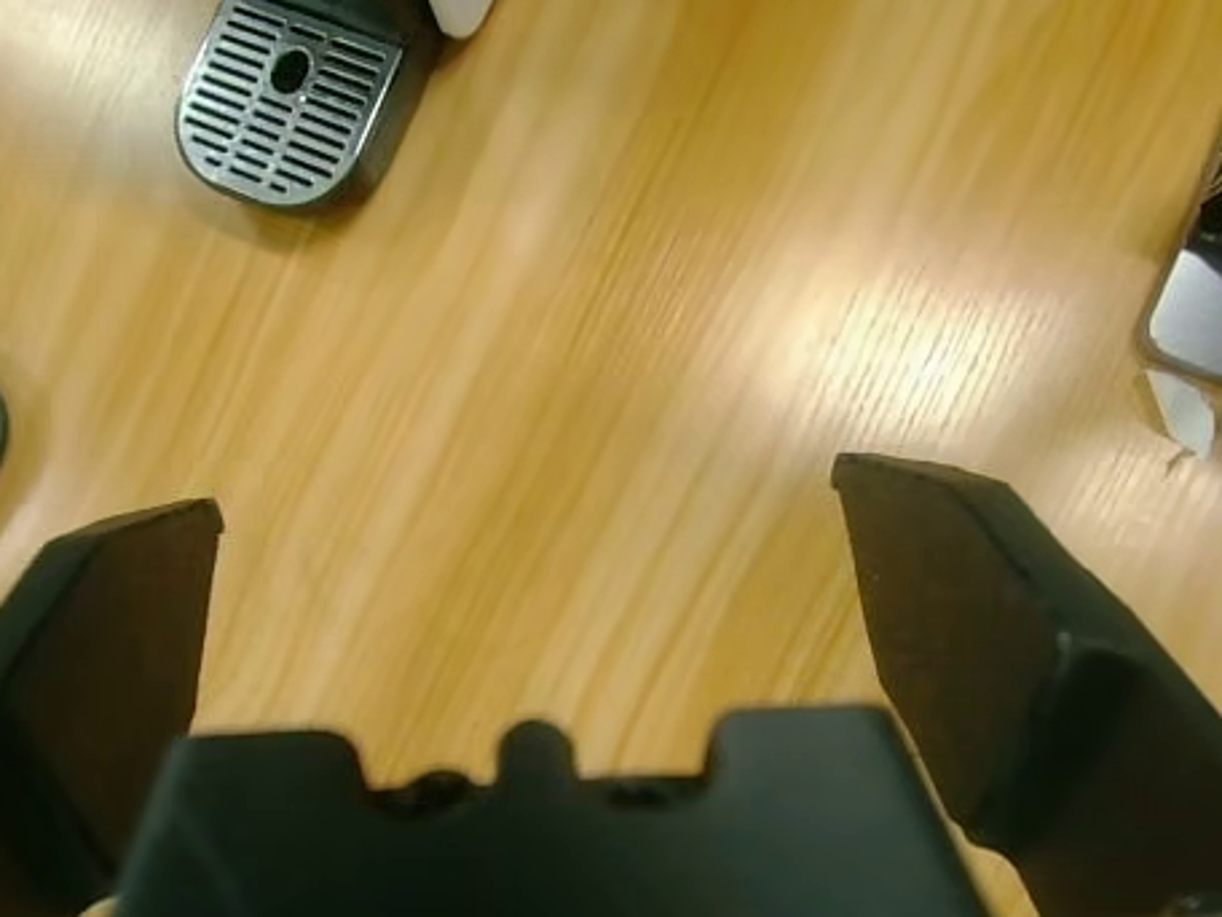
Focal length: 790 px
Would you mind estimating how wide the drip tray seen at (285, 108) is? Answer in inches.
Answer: 3.5 inches
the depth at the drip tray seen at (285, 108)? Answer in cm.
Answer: About 31.2 centimeters.
